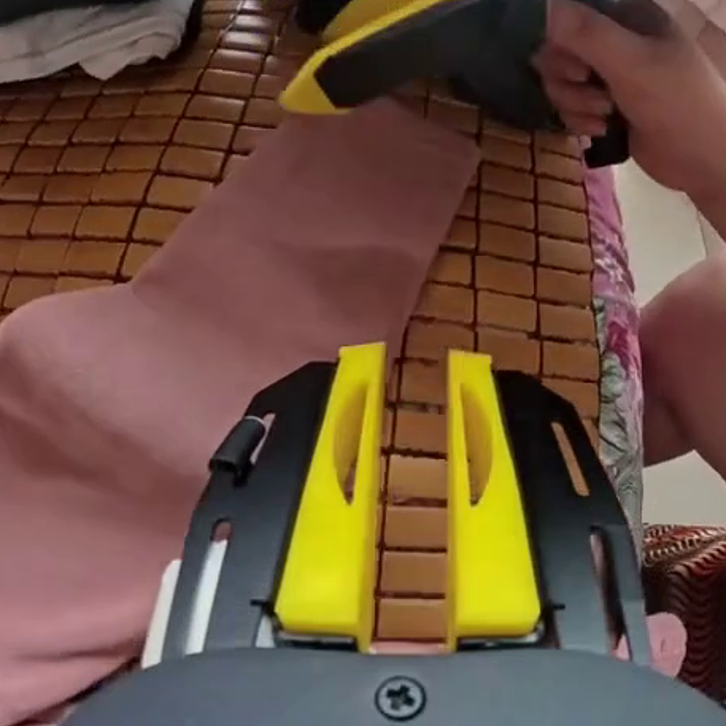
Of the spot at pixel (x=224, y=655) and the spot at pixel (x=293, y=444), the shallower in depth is the spot at pixel (x=224, y=655).
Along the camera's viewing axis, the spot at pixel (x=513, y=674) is 4.7 centimeters out.
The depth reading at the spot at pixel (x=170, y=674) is 5.0 centimeters.
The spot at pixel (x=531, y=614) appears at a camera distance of 6.0 centimeters.
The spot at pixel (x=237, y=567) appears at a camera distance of 6.9 centimeters.
